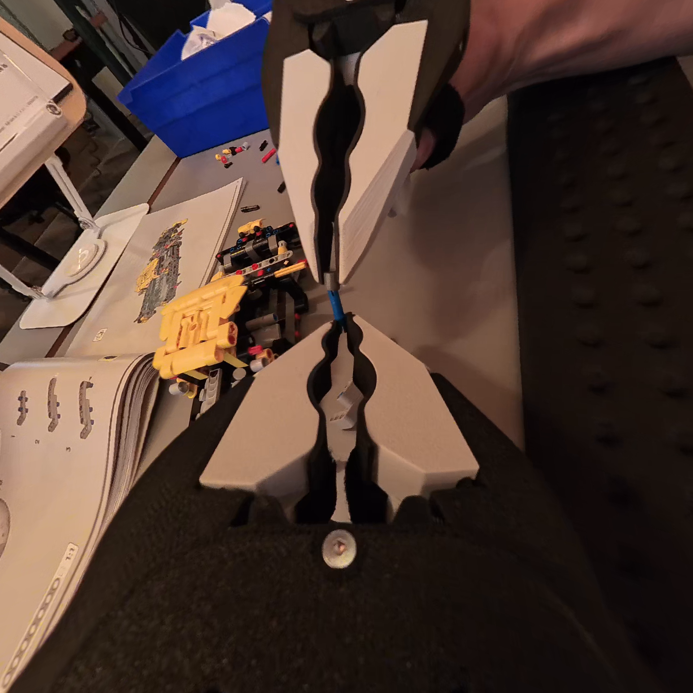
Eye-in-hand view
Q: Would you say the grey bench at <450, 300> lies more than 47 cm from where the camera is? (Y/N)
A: N
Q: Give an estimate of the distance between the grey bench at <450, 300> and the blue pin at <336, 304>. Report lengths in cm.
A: approx. 9.3 cm
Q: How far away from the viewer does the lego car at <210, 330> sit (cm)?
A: approx. 16.6 cm
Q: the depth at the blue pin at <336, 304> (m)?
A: approx. 0.139 m
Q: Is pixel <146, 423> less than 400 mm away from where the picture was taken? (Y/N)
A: Y
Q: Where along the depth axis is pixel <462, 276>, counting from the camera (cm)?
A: approx. 19.8 cm
